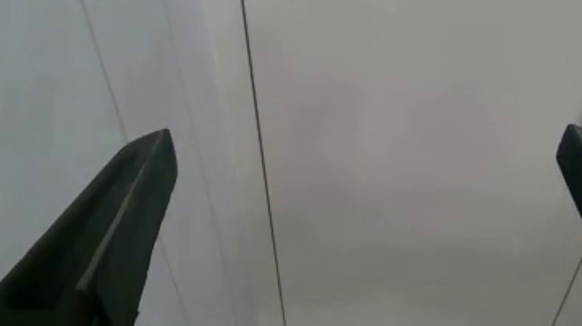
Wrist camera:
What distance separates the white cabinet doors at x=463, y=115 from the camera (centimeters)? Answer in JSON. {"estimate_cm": 51.2}
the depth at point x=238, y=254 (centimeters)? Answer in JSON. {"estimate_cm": 62.0}
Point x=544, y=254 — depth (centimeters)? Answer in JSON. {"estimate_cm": 64.1}
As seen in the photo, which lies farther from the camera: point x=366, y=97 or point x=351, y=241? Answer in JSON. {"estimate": "point x=351, y=241"}
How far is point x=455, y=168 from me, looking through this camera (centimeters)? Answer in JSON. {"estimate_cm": 56.1}
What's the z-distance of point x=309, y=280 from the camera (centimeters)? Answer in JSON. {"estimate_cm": 70.8}
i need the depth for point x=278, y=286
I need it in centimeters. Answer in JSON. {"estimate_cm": 72.1}
